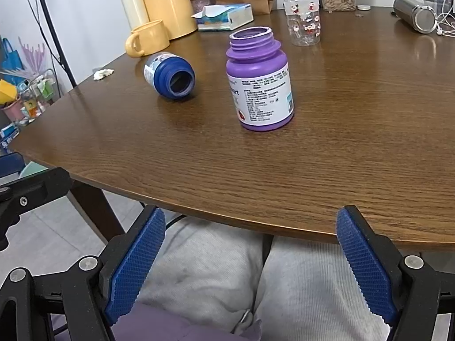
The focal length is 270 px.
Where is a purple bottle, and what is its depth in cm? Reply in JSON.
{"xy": [255, 66], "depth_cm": 24.6}
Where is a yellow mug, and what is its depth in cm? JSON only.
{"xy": [148, 39], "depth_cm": 64.2}
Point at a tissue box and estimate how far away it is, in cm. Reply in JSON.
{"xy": [216, 17], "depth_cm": 67.5}
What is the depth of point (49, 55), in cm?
151.7
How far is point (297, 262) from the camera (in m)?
0.266
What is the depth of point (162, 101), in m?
0.404
